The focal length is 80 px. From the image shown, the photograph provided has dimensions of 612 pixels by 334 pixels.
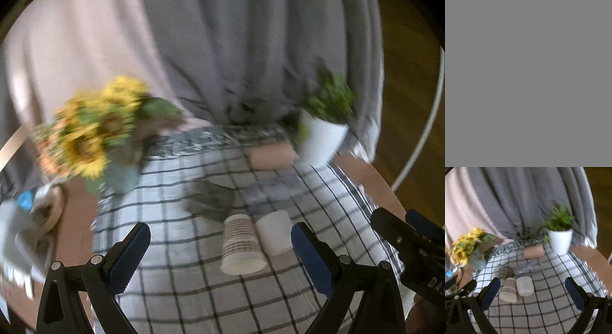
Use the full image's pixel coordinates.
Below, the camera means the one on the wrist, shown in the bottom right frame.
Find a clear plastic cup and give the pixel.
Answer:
[529,267]

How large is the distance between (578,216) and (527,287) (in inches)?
17.21

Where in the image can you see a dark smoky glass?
(503, 271)

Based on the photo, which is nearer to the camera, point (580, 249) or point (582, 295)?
point (582, 295)

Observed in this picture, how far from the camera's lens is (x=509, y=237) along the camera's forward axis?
0.615 metres

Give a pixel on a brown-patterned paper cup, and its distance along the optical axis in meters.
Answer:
(509,290), 0.261 meters

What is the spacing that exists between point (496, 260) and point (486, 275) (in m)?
0.138

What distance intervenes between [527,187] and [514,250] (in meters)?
0.416

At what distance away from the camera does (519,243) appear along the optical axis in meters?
0.567

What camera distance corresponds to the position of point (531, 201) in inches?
14.50

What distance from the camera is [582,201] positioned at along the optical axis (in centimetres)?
29.4

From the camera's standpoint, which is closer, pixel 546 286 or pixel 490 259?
pixel 546 286

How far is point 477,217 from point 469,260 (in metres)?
0.276

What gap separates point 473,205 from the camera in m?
0.373

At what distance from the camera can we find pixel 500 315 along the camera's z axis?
22.7 cm

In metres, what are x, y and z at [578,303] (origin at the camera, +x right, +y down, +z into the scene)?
(0.053, 0.057, 0.058)

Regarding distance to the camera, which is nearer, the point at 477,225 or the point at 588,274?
the point at 588,274

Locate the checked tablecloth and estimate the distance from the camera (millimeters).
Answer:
(544, 315), 209 millimeters

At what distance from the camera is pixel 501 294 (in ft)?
0.822

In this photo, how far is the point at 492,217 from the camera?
460 millimetres

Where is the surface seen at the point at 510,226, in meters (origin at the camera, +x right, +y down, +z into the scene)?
(-0.117, -0.156, 0.485)

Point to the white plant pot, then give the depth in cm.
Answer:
(559, 240), 37.4 cm

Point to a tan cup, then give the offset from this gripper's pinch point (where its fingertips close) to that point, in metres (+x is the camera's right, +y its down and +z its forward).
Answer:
[534, 251], offset (0.023, -0.036, 0.299)
